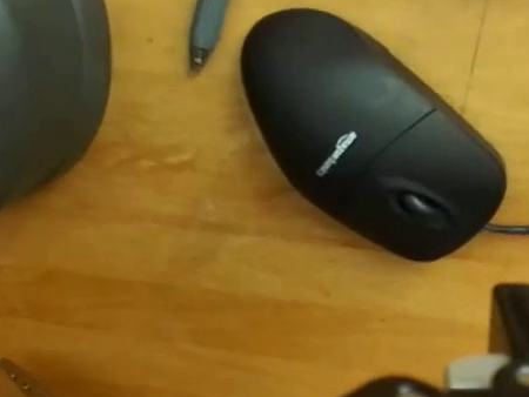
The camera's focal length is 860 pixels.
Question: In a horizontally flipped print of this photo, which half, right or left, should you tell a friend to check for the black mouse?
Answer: left

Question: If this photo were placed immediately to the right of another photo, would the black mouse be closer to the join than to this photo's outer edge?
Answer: no

